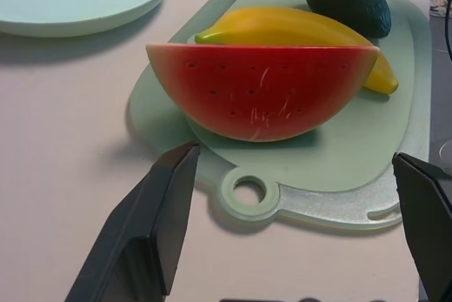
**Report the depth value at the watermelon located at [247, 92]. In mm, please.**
Around 198 mm

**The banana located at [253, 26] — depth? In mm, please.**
Around 277 mm

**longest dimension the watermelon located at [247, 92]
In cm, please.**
Around 11.5 cm

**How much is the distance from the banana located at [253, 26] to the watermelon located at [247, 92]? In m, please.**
Around 0.103 m

